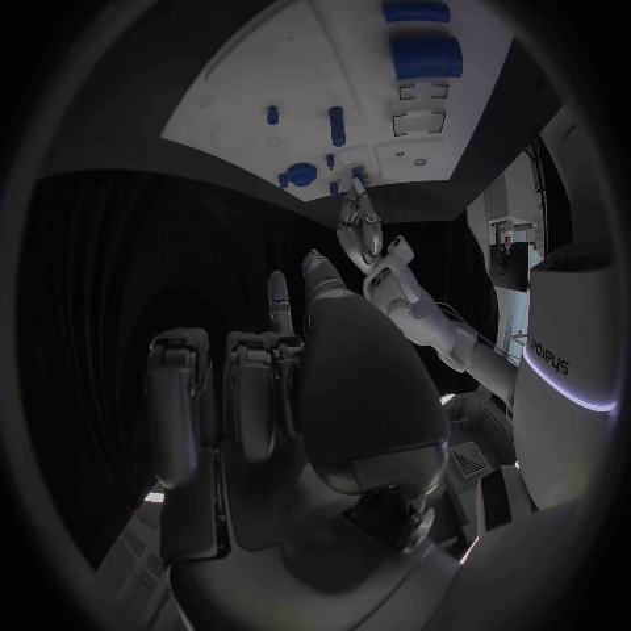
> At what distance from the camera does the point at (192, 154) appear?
8.3 in
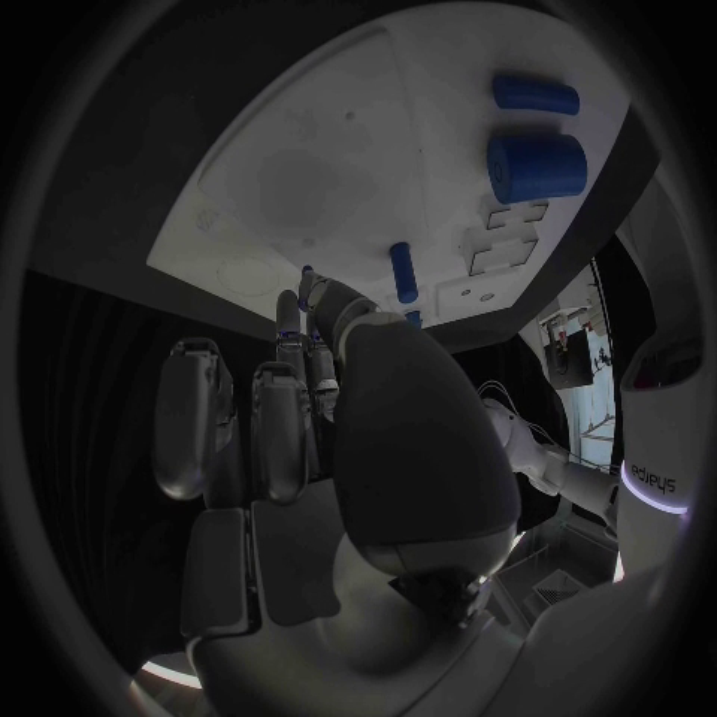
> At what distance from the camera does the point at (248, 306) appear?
9.5 in
